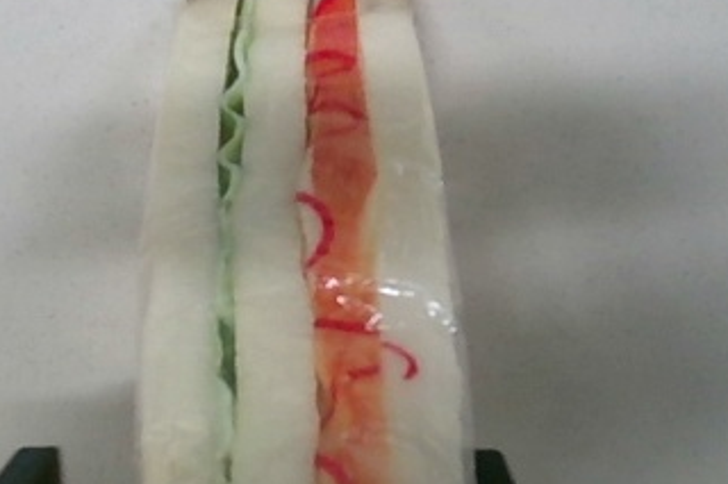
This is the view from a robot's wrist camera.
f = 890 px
**Give a pixel on a sandwich, and its distance along the optical axis in metres.**
305,366, 0.126 m

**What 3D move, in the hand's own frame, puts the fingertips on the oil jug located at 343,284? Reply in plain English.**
I don't see any oil jug in this image.

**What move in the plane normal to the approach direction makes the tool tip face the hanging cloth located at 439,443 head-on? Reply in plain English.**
There isn't a hanging cloth in this view.

